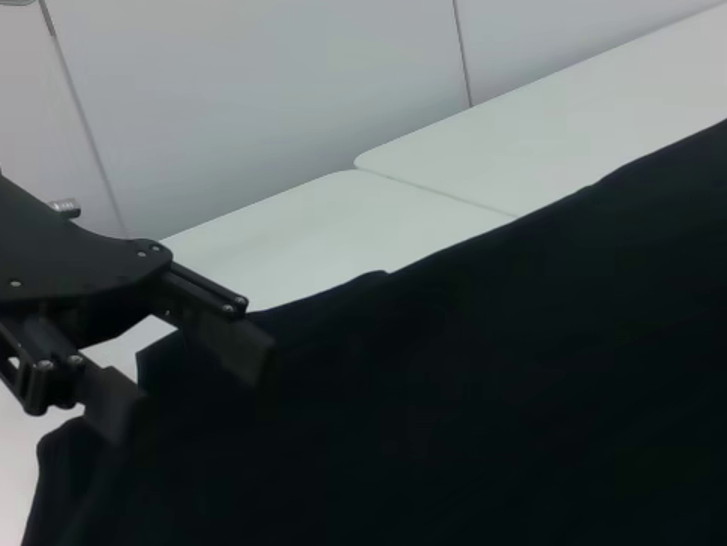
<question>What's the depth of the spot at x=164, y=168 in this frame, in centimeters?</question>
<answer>82.7 centimeters</answer>
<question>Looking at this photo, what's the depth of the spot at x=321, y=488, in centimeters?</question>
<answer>41.8 centimeters</answer>
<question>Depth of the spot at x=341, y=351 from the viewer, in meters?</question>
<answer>0.521 meters</answer>
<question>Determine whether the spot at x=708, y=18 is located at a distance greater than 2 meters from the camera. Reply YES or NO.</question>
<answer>NO</answer>
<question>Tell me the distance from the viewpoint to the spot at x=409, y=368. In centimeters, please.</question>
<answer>49.6 centimeters</answer>
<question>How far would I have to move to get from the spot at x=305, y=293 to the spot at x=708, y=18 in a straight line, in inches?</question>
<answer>25.3 inches</answer>
